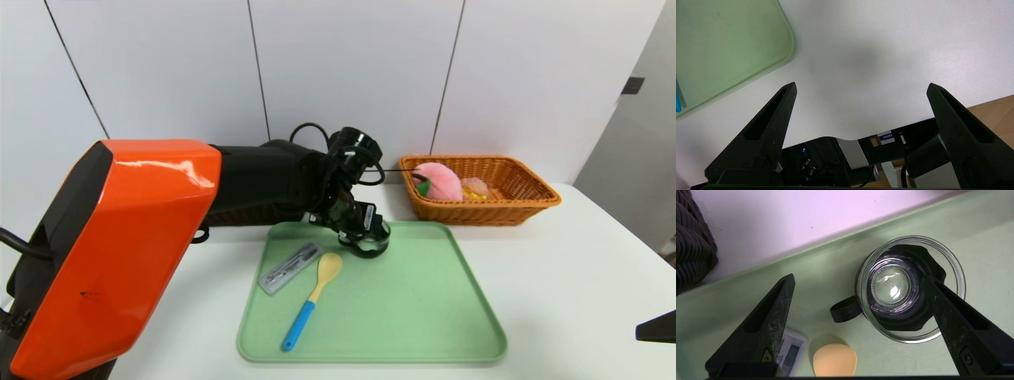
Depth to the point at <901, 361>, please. 17.3 centimetres
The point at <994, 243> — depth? 17.6 centimetres
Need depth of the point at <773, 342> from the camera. 8.5 centimetres
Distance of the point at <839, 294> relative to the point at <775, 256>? 7.1 centimetres
